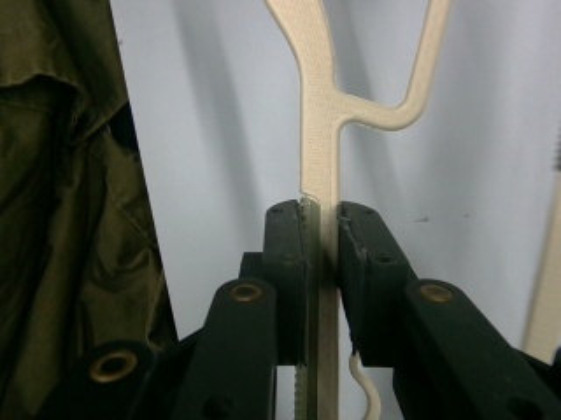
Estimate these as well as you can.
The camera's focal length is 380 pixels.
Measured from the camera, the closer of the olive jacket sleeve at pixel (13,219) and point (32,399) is the olive jacket sleeve at pixel (13,219).
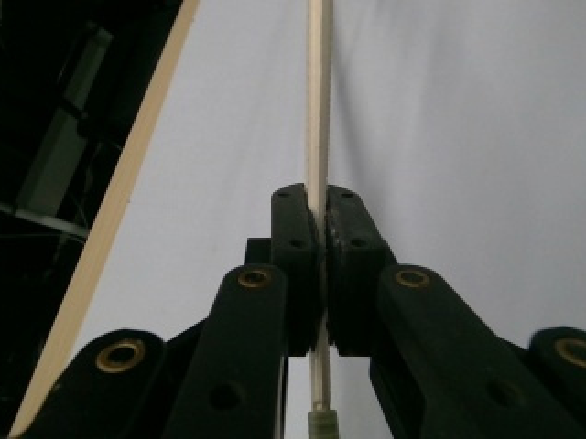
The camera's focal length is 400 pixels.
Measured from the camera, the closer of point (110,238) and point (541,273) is point (541,273).
